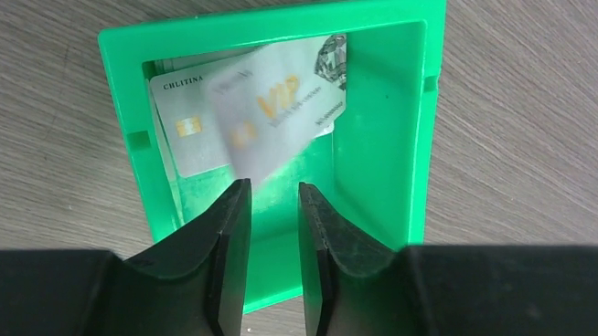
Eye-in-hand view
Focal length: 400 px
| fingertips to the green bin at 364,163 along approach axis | 5 centimeters |
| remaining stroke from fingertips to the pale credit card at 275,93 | 6 centimeters |
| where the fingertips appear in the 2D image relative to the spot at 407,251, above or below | Above |
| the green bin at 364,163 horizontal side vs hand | Right |
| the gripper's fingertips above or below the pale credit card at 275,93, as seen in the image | Below |
